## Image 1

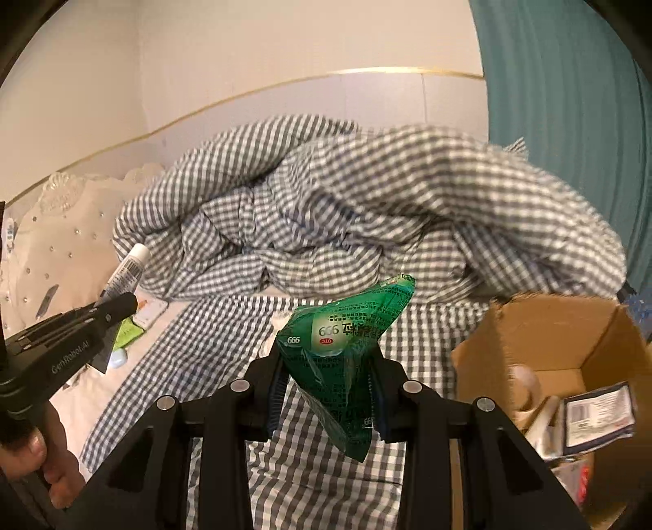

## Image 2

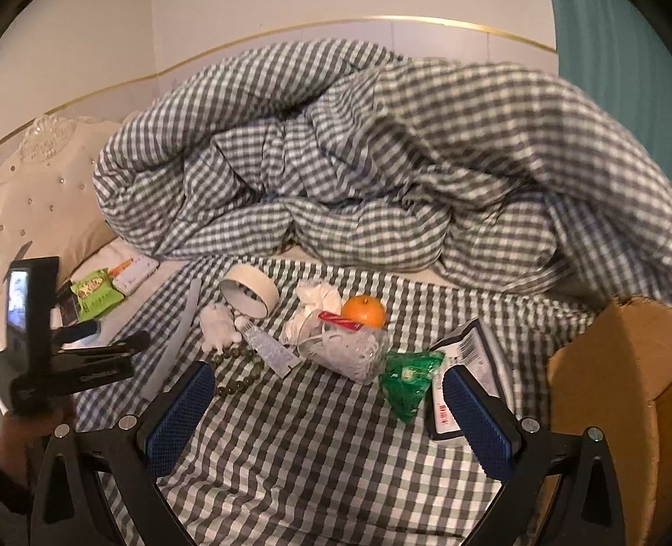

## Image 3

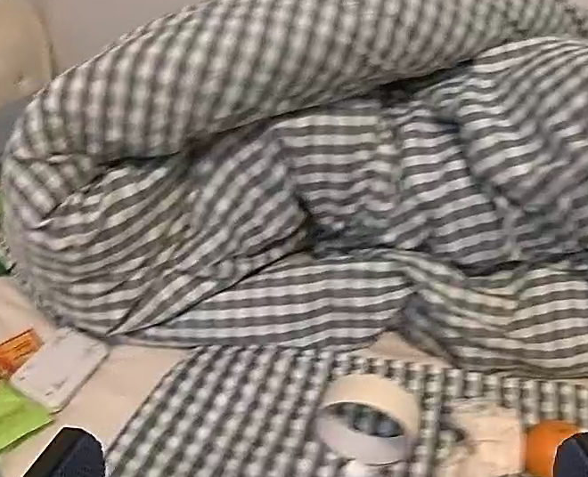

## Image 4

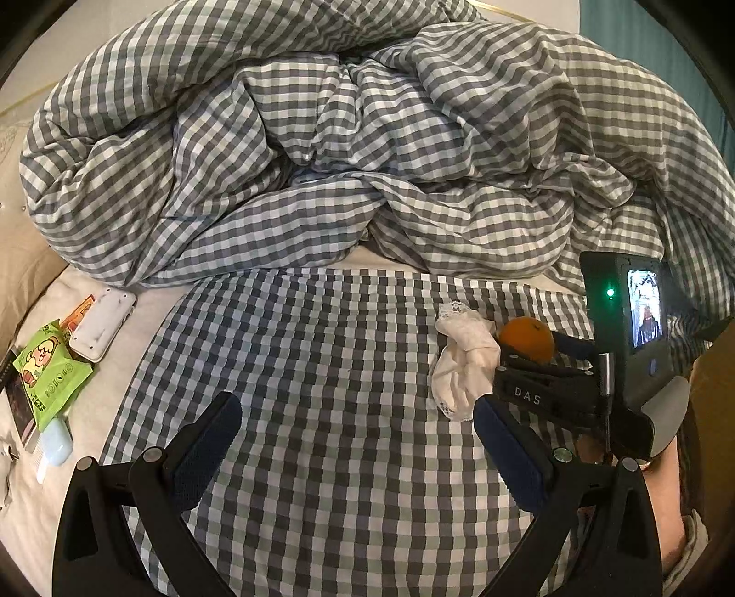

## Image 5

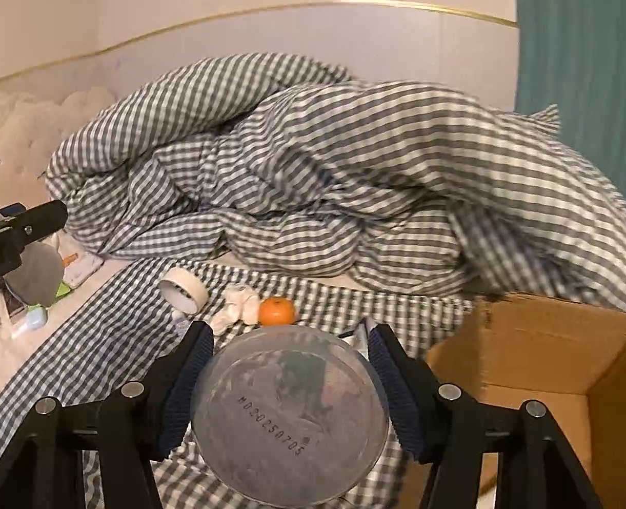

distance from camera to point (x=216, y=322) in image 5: 43.1 cm.
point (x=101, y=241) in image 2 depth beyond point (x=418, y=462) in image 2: 39.2 cm.
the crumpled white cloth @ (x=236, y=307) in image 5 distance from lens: 45.6 cm.
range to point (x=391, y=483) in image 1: 21.6 cm.
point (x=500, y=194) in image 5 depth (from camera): 30.9 cm.
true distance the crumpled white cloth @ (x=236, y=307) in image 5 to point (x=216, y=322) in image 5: 3.9 cm.
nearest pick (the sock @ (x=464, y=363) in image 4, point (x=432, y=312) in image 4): The sock @ (x=464, y=363) in image 4.
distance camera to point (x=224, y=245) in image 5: 62.4 cm.
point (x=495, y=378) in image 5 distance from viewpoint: 33.5 cm.
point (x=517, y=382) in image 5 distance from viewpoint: 32.5 cm.
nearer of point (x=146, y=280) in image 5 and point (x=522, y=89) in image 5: Point (x=146, y=280) in image 5.
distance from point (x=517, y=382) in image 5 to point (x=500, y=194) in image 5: 23.8 cm.
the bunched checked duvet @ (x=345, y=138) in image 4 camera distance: 24.9 cm.
